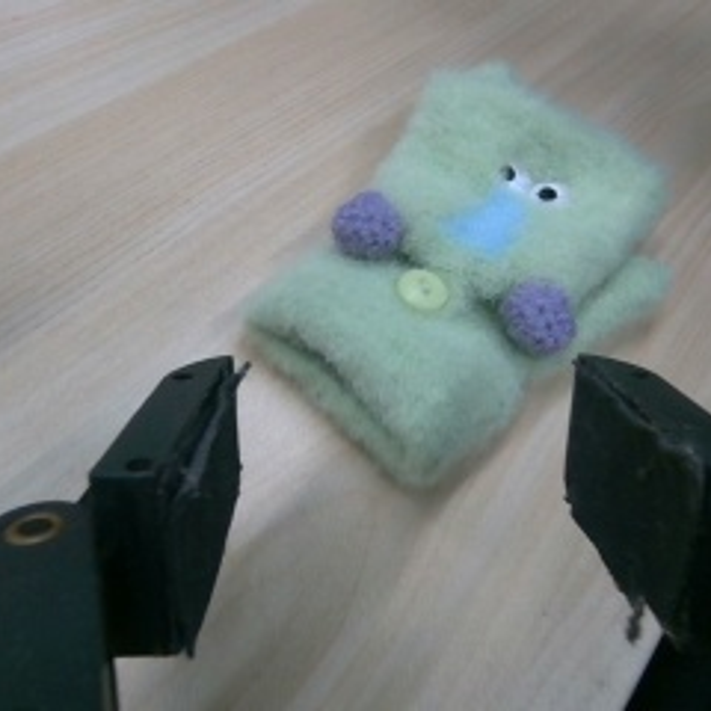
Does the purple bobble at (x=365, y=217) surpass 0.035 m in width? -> No.
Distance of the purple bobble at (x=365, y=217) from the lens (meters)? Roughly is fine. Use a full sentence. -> The purple bobble at (x=365, y=217) lies at roughly 0.14 m from the camera.
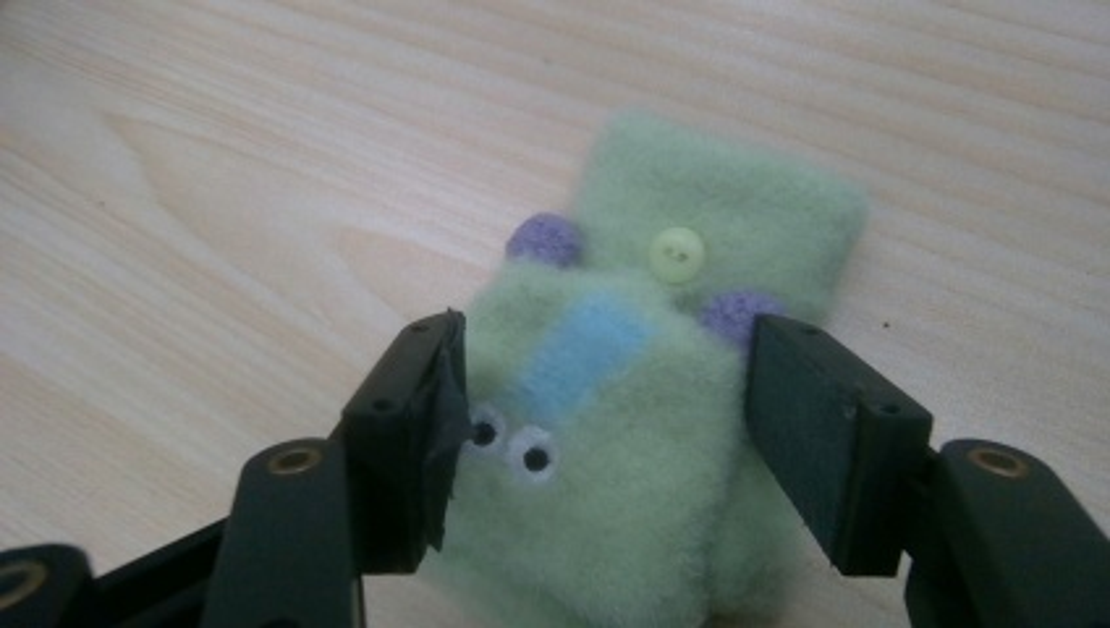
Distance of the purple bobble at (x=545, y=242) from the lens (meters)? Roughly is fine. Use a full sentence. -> The purple bobble at (x=545, y=242) lies at roughly 0.13 m from the camera.
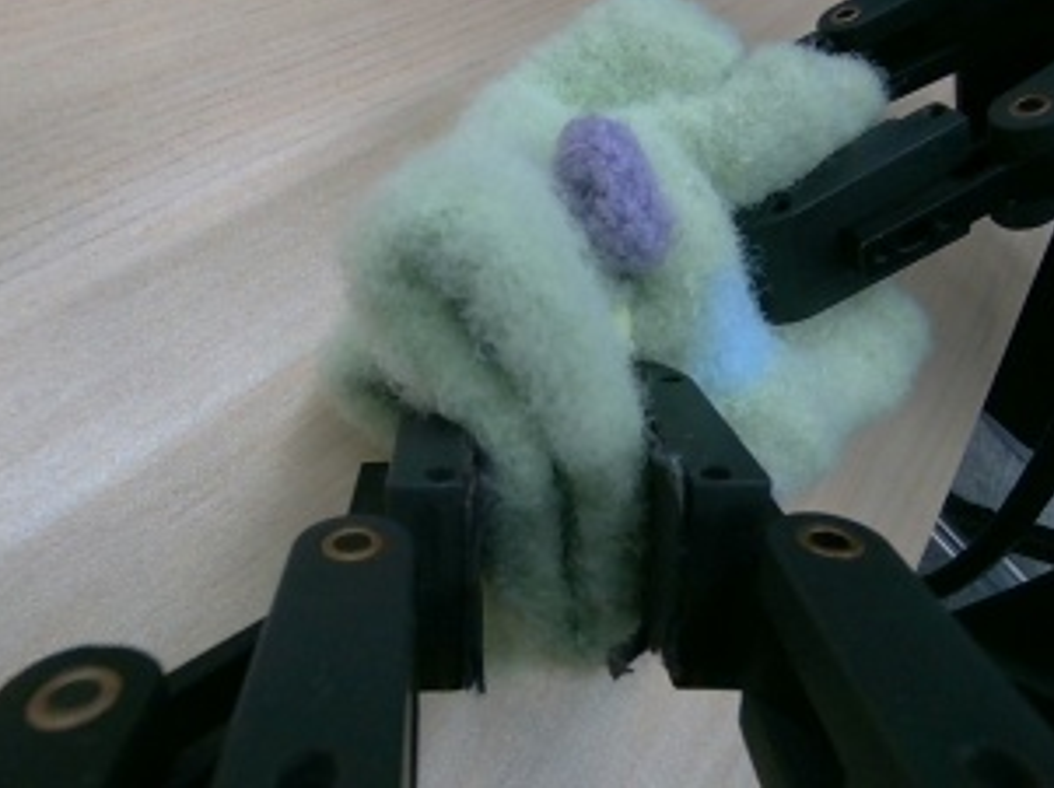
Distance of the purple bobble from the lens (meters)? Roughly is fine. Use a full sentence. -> The purple bobble lies at roughly 0.08 m from the camera.
